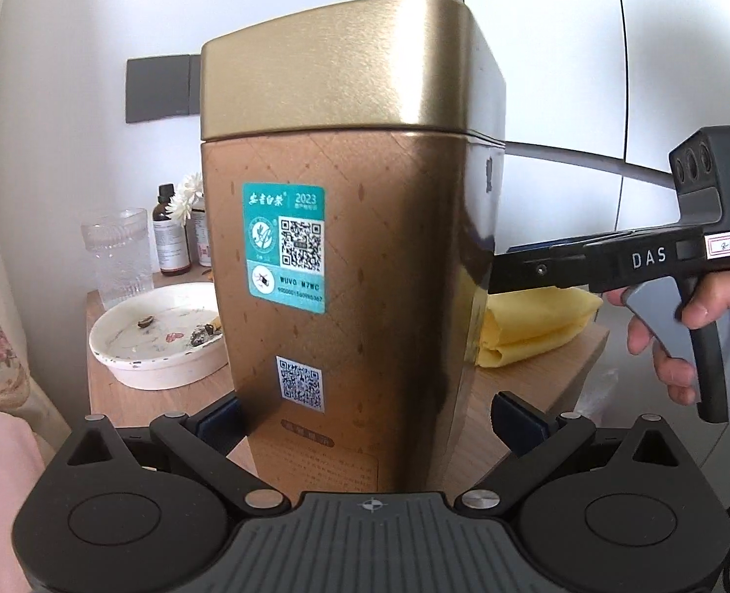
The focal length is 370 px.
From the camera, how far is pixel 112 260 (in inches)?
11.07

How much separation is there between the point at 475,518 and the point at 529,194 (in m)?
0.670

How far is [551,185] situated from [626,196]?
141mm

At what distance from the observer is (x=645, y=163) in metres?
0.460

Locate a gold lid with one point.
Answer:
(343, 78)

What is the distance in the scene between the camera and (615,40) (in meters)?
0.408

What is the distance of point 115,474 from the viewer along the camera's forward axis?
0.185 feet

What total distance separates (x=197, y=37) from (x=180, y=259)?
11.70 inches

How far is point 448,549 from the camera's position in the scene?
0.150 feet

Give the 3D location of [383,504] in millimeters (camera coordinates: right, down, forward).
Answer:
(3, 36, 57)

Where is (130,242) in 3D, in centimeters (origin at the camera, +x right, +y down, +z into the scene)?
(-25.2, -5.9, 34.4)

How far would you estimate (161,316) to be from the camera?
0.238 m

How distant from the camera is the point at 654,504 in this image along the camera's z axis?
0.045 meters

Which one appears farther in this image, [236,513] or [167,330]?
[167,330]

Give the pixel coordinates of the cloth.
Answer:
(533, 324)

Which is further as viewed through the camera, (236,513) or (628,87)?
(628,87)

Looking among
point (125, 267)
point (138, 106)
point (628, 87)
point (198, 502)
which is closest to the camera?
point (198, 502)

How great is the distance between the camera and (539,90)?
54.1cm

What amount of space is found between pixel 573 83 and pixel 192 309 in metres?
0.658
